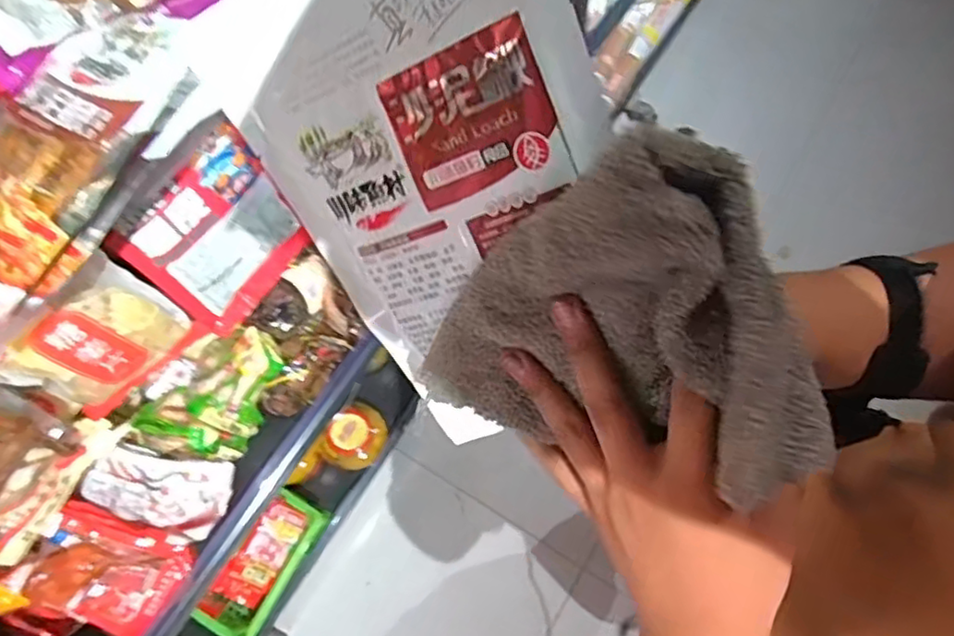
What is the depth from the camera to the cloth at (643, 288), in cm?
26.2
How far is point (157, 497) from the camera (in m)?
0.86
